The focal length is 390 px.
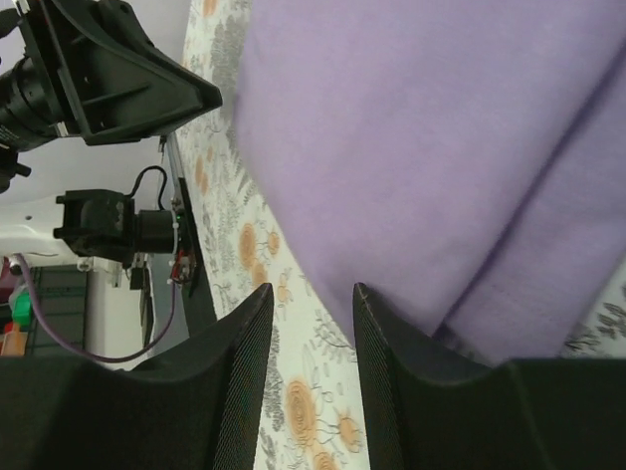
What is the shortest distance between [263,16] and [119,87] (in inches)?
4.26

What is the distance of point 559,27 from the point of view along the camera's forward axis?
99 mm

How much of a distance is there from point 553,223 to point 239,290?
28.2cm

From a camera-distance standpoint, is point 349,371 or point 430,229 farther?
point 349,371

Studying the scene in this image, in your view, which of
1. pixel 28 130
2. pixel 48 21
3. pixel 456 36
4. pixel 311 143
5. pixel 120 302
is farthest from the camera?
pixel 120 302

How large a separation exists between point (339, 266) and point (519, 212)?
8.2 centimetres

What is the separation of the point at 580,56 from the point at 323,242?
120 mm

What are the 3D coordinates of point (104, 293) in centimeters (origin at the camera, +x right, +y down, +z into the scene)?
(-147.6, 41.3, 276.0)

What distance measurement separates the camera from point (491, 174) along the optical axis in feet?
0.379

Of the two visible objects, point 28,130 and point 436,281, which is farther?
point 28,130

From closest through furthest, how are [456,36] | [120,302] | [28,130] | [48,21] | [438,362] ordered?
[438,362] → [456,36] → [48,21] → [28,130] → [120,302]

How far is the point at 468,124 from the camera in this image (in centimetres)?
12.2

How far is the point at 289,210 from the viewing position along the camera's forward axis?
21.5 cm

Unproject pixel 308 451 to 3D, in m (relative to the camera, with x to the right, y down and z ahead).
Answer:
(-0.003, 0.130, 0.231)

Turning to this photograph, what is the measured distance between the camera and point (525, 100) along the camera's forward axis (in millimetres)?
106

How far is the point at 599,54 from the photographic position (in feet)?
0.309

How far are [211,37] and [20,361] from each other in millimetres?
518

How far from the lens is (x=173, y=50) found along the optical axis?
67.1 centimetres

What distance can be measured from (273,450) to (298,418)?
0.174ft

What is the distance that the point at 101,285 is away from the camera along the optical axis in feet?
9.281

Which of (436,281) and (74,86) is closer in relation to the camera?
(436,281)

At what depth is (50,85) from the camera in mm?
258

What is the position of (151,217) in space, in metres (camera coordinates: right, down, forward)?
(-0.219, -0.024, 0.532)
